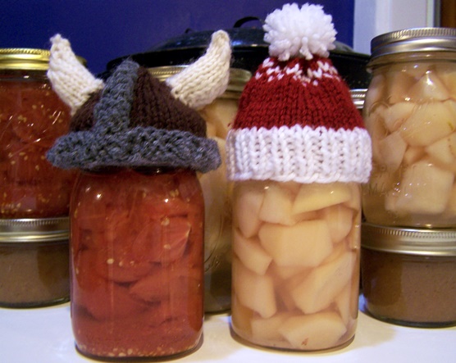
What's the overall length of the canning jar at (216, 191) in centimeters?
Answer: 20.6 centimetres
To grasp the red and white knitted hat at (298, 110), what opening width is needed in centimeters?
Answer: 8.6 centimetres
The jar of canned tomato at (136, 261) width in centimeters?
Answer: 9.3 centimetres
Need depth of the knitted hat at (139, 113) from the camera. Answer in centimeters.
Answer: 50.8 centimetres
